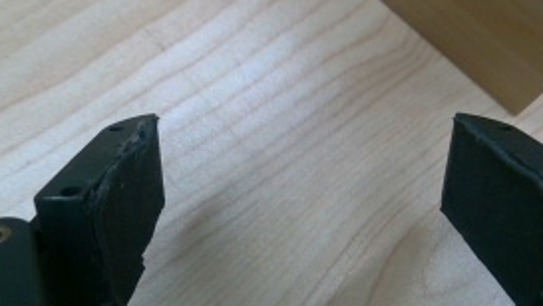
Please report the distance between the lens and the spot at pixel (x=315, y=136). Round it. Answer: The depth is 5 inches.
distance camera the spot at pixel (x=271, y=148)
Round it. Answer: It's 5 inches away.
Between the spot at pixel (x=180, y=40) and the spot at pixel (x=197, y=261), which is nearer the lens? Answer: The spot at pixel (x=197, y=261) is the nearer one.
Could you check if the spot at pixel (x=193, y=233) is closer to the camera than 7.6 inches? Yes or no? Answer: Yes
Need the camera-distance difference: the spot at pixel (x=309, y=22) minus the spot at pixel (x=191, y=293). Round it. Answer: I'd say 1 inch.
